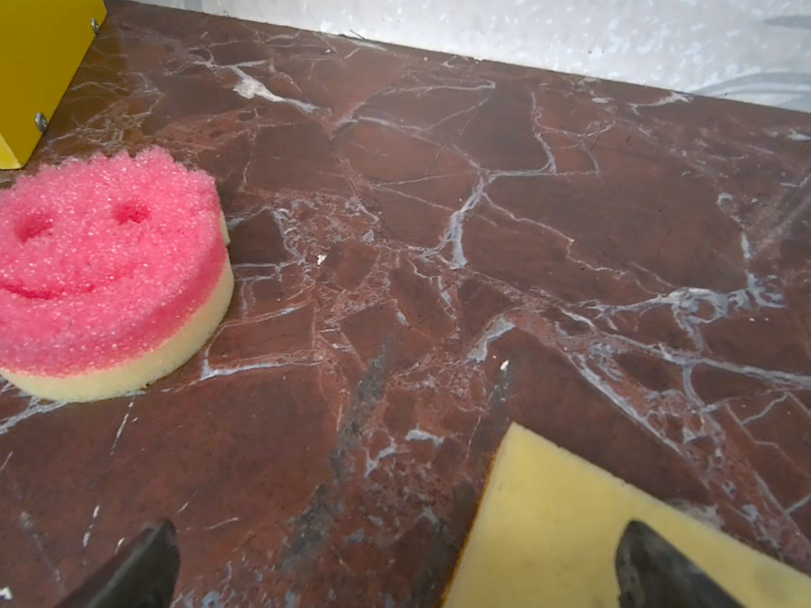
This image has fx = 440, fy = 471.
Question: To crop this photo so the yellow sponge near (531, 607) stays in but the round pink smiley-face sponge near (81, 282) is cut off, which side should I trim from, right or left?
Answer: left

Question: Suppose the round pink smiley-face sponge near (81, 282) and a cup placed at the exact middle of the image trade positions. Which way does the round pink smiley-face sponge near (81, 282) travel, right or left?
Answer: right

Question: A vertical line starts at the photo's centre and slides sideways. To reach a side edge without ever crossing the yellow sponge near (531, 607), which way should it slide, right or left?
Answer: left

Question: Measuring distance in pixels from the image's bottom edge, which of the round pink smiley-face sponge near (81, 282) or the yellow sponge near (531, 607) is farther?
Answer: the round pink smiley-face sponge

